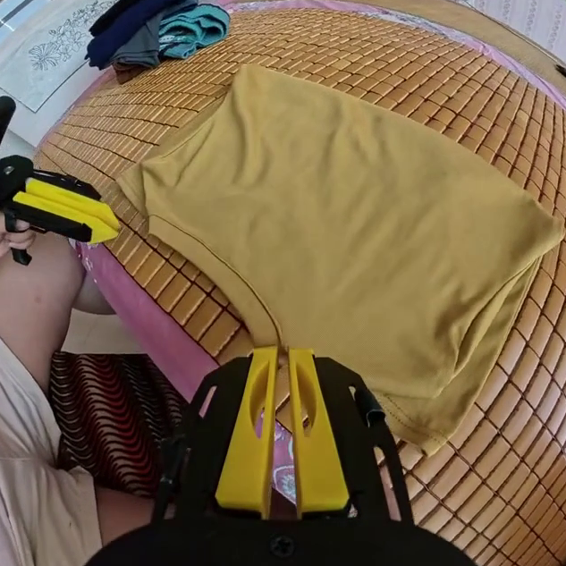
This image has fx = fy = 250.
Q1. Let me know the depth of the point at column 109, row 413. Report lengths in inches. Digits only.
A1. 14

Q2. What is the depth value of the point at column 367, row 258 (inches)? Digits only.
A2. 10

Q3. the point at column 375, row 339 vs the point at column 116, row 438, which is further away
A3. point at column 116, row 438

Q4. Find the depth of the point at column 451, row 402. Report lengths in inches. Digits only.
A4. 7

